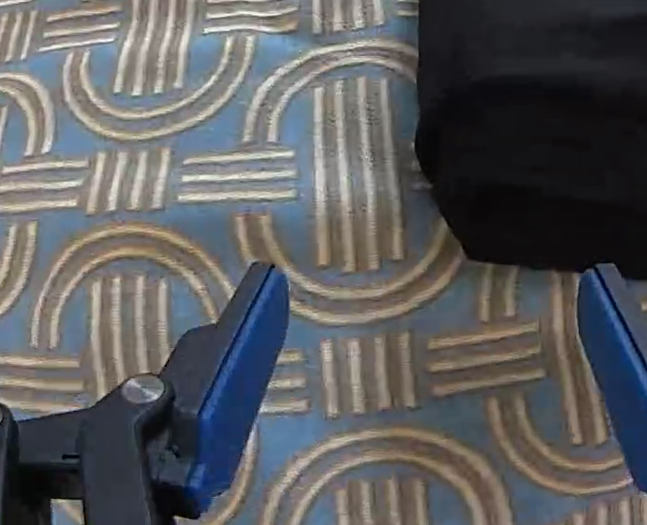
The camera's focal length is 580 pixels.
Between the surface at (x=437, y=381) and the surface at (x=205, y=463), the one that lies farther from the camera is the surface at (x=437, y=381).
Between the surface at (x=578, y=471) and the surface at (x=25, y=118), the one that lies farther from the camera is the surface at (x=25, y=118).
Between the surface at (x=586, y=405) and the surface at (x=179, y=377), the one that lies farther from the camera is the surface at (x=586, y=405).
The estimated depth of the surface at (x=578, y=446) from the camera is 128 millimeters.
